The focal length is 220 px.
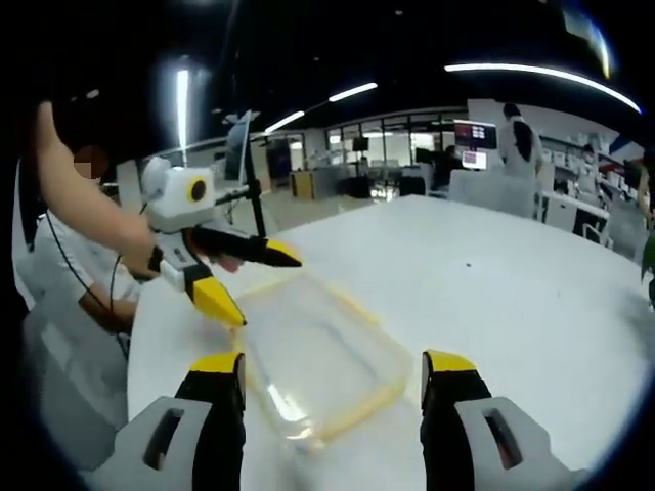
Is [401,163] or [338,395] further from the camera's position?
[401,163]

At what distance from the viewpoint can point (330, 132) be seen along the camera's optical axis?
5.411m

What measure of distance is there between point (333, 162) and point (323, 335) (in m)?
5.470

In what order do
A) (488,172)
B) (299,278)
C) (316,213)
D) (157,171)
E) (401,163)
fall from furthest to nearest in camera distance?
1. (401,163)
2. (316,213)
3. (488,172)
4. (299,278)
5. (157,171)

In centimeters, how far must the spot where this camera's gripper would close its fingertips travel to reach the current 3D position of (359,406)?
9.9

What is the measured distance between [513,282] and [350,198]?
4568mm

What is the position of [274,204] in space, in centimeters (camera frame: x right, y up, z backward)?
(-123.4, 106.1, -466.0)

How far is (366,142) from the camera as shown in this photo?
13.890 ft

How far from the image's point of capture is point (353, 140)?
172.06 inches

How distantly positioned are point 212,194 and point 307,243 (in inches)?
13.62

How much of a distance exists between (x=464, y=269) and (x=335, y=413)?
1.114 feet

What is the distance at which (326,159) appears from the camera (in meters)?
5.163

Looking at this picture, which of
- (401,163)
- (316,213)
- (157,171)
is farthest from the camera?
(401,163)

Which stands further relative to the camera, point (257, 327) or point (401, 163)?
point (401, 163)

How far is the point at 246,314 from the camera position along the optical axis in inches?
11.94

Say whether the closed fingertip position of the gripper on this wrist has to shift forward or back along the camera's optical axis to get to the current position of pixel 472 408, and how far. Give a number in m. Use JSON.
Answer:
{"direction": "back", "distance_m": 0.079}

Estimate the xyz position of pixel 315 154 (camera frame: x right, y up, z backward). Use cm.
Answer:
(-36.4, 244.9, -511.1)

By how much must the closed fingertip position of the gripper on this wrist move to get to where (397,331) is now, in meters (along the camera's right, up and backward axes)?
(0.073, -0.045, -0.122)

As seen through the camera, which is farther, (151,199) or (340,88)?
(340,88)

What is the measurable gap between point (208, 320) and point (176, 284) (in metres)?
0.178

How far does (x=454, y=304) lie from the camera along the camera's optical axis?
276 millimetres

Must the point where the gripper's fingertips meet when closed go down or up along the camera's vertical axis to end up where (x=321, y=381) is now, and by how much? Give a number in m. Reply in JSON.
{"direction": "down", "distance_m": 0.079}

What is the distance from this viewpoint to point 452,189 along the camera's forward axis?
2.944 ft

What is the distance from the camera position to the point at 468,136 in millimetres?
2102

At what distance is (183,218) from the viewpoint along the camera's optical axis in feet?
0.611

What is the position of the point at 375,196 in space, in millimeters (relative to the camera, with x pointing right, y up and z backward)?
(988, 1203, -4602)

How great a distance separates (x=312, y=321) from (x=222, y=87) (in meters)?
4.581
